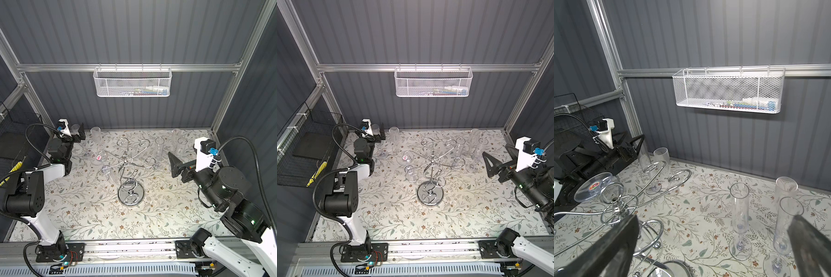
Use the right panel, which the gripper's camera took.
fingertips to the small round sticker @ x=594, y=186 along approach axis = 18 cm
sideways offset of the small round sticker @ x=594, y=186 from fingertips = left by 24 cm
